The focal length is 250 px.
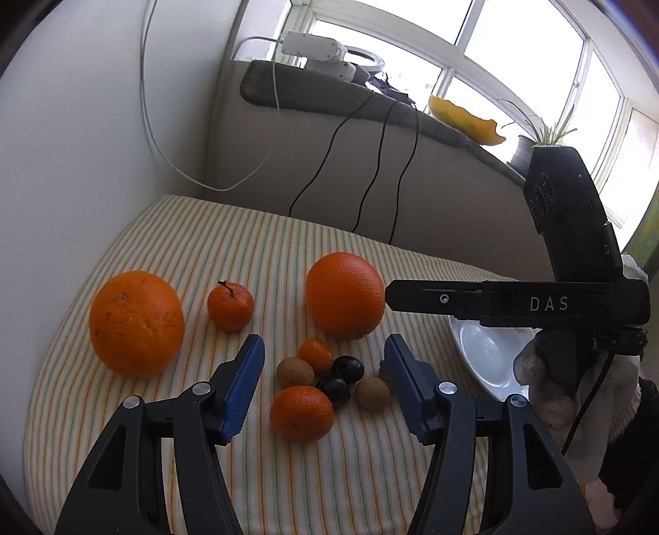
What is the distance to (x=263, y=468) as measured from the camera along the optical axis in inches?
4.76

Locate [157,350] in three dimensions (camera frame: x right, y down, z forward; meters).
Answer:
(-0.105, 0.048, 0.128)

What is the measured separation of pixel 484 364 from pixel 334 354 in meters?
0.183

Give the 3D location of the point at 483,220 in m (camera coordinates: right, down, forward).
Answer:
(0.388, -0.130, 0.522)

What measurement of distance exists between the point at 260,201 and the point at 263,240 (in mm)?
225

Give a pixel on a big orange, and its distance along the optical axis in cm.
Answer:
(345, 294), 19.4 cm

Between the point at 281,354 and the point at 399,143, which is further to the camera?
the point at 399,143

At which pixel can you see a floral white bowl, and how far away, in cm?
[489,358], 24.6 cm

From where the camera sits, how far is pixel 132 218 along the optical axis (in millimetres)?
229

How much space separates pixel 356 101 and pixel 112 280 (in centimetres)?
42.4

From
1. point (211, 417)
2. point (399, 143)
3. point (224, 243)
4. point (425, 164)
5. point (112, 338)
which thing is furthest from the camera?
point (425, 164)

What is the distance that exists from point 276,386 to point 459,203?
524 millimetres

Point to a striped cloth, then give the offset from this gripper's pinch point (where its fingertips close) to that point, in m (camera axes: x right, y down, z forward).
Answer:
(268, 247), offset (-0.061, -0.063, 0.140)

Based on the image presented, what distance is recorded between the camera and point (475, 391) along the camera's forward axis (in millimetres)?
209

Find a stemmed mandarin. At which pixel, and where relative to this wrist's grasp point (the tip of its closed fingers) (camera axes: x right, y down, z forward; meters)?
(230, 305), offset (-0.071, -0.011, 0.049)

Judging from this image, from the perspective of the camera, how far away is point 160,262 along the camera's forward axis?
209mm

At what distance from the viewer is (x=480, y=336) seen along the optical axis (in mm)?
268

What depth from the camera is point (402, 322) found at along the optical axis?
254mm

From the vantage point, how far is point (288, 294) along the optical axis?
236 millimetres

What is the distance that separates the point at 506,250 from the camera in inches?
23.14

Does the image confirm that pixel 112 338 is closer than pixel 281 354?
Yes
